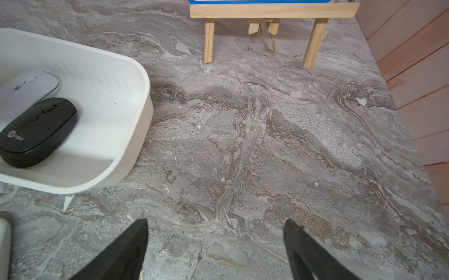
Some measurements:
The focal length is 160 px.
<question>gripper pushed 7.3 centimetres where it points... still short of the white mouse at (35, 85)?</question>
<answer>yep</answer>
<question>Relative to my fingertips, how far to the side is the white mouse at (35, 85)? (in centimetres)</question>
<answer>26.7 centimetres to the left</answer>
<question>Would you say the end effector should go up or down, in its camera view, to point directly at the white mouse at (35, 85)?</question>
<answer>up</answer>
